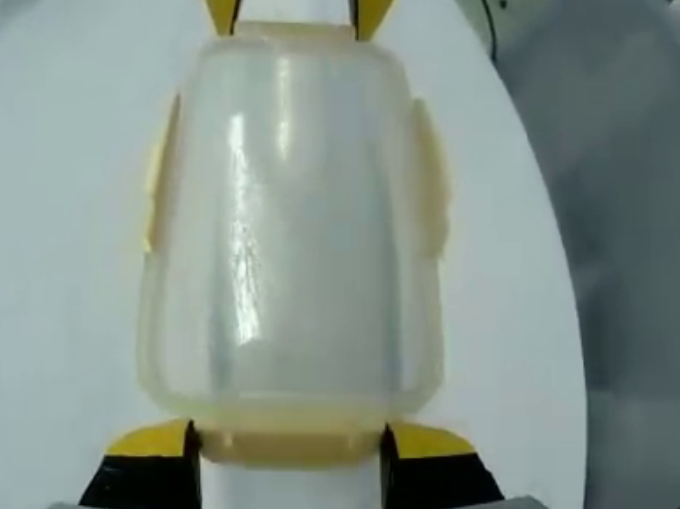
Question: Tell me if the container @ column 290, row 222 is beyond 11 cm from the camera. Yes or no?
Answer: yes

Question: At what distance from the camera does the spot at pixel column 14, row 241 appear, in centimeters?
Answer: It's roughly 21.7 cm from the lens.

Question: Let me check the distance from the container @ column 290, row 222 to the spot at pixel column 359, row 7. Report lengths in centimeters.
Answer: It's about 11.3 cm.

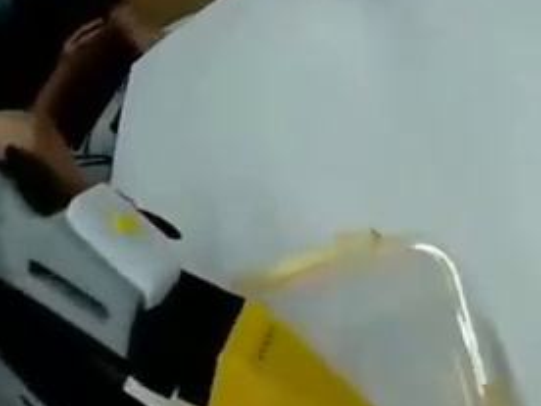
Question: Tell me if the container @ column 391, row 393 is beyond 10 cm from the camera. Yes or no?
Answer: yes

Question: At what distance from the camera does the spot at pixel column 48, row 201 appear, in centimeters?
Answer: It's roughly 9.1 cm from the lens.

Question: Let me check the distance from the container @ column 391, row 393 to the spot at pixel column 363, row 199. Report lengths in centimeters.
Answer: It's about 11.1 cm.

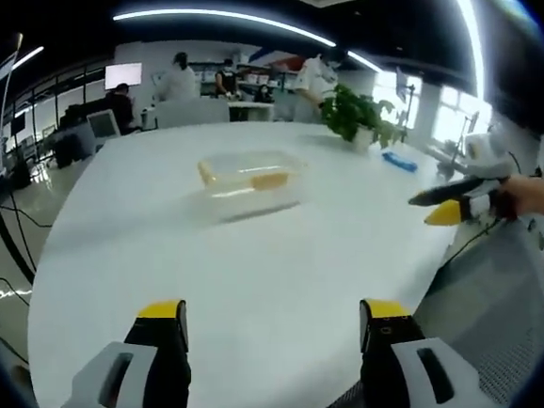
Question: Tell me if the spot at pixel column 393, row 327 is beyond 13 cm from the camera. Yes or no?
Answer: no

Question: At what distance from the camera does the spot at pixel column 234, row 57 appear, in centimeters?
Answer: It's roughly 415.3 cm from the lens.

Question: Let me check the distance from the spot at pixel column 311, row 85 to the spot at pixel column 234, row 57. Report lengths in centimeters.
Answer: It's about 414.2 cm.

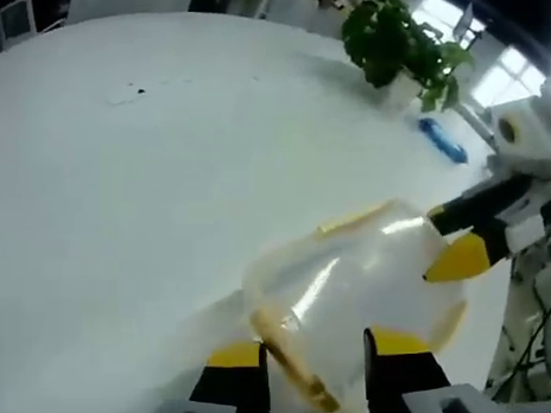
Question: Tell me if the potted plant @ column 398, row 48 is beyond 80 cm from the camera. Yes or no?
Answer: no

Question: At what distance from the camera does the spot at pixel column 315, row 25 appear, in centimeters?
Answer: It's roughly 104.6 cm from the lens.

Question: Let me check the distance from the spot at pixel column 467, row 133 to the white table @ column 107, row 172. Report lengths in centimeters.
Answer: It's about 143.1 cm.

